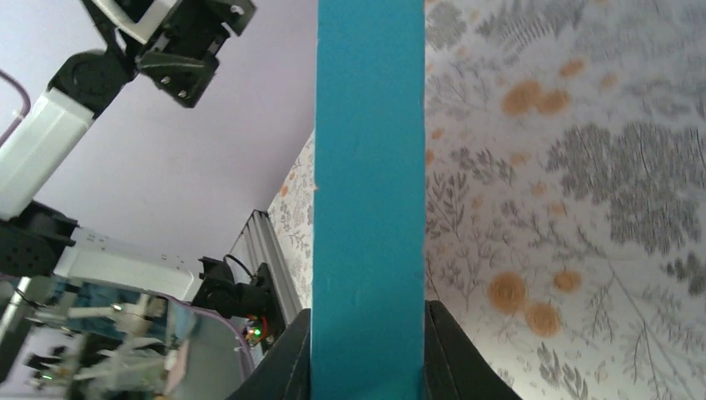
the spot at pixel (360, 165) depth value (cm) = 7.6
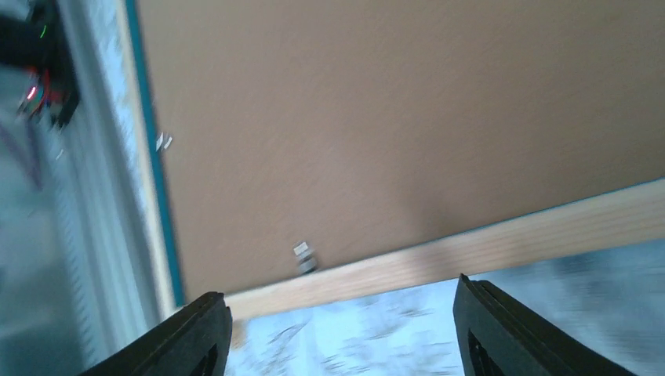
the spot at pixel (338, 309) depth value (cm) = 16.7
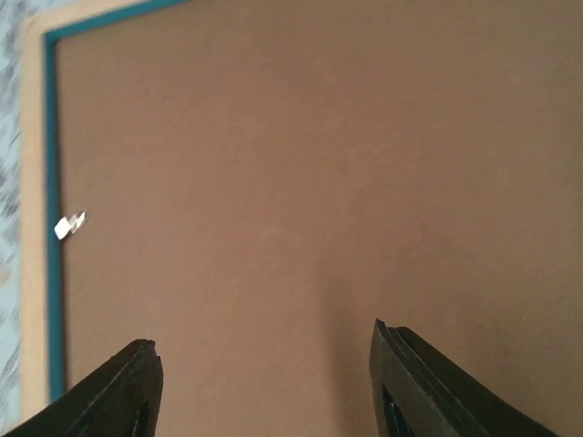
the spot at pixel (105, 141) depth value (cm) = 19.8
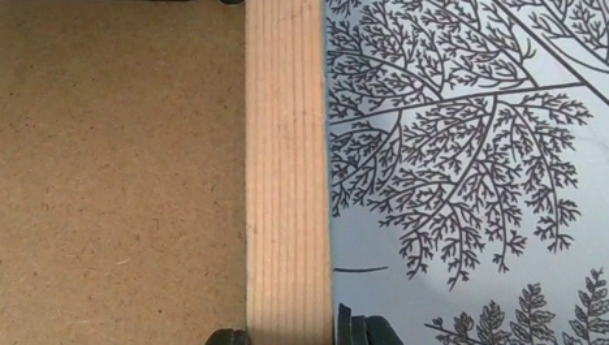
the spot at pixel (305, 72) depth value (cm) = 9.4
